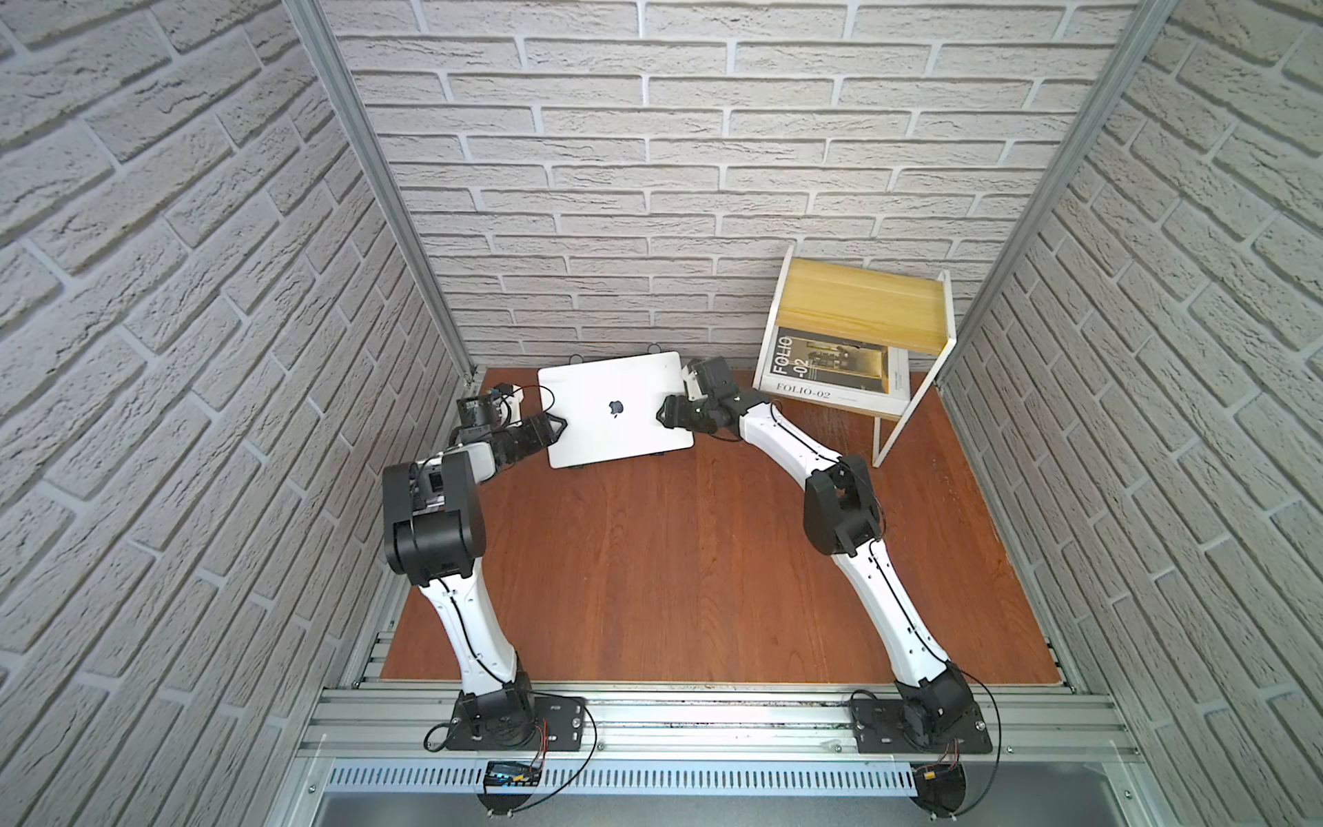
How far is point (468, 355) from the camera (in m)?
1.226
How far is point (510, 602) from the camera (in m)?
0.874
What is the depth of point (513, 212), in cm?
95.5
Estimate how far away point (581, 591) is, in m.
0.888
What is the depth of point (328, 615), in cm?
78.7
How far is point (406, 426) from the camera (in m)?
1.003
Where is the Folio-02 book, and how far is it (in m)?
(802, 364), 0.966 m
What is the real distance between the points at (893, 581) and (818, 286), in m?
0.519
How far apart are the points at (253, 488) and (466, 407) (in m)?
0.292
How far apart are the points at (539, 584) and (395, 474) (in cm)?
40.8
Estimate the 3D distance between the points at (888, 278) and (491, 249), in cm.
77.9
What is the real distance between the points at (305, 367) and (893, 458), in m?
1.033
